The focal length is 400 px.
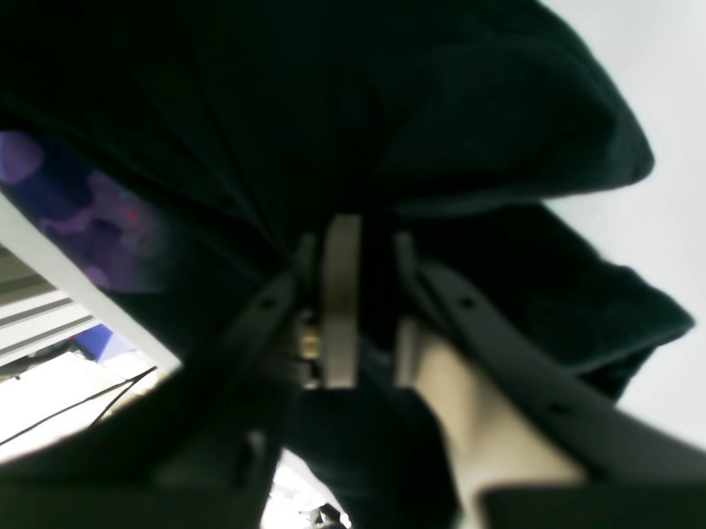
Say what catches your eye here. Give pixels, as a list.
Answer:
- shirt [339, 95]

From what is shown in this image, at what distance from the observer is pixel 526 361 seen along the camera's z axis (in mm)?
66

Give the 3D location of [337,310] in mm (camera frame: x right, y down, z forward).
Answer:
(-4, 11, 97)

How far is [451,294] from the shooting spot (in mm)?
86

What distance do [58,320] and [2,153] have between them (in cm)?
14.0

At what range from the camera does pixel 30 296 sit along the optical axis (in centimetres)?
24.8

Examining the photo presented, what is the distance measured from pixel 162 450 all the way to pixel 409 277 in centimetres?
6.0

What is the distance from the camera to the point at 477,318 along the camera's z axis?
7.8cm

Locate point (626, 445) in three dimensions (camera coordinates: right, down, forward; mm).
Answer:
(35, 23, 50)

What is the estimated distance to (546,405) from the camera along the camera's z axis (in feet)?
0.19

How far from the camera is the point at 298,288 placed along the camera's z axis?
0.09m

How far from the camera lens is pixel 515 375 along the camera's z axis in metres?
0.06

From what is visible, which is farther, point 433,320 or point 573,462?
point 433,320

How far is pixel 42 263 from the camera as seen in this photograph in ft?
0.73

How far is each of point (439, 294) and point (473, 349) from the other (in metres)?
0.02

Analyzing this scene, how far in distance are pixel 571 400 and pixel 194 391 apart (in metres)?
0.06

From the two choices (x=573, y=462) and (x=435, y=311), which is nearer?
(x=573, y=462)
